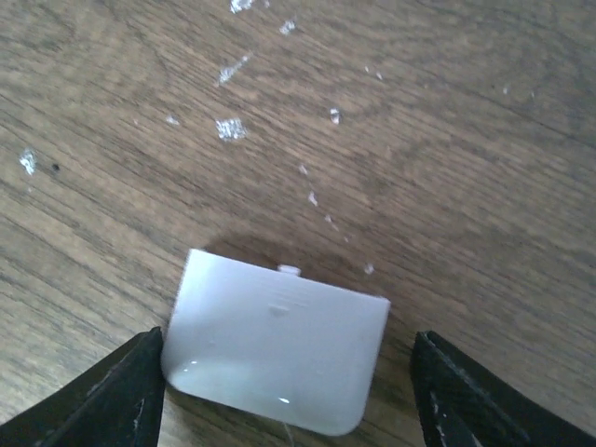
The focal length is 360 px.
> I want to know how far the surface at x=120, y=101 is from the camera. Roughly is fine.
111 mm, roughly.
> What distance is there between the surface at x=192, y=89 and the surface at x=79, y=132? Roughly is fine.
I get 37 mm.
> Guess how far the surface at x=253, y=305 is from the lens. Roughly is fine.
Its depth is about 91 mm.
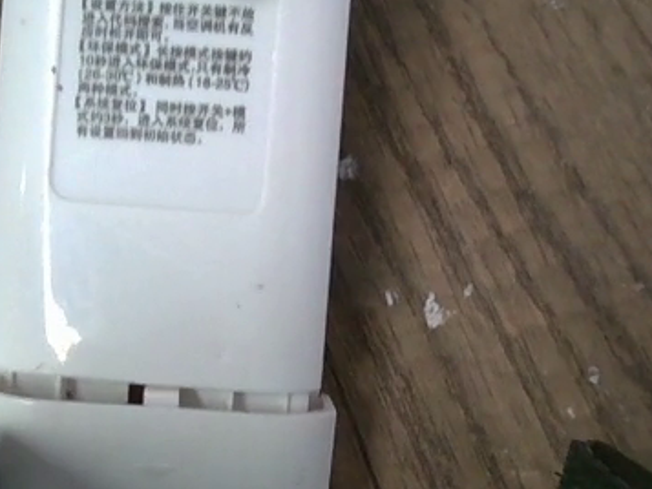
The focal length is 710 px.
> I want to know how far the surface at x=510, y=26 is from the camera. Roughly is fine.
148 mm, roughly.
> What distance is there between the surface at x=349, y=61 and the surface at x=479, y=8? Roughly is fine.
I get 30 mm.
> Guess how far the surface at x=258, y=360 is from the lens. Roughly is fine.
Its depth is about 106 mm.
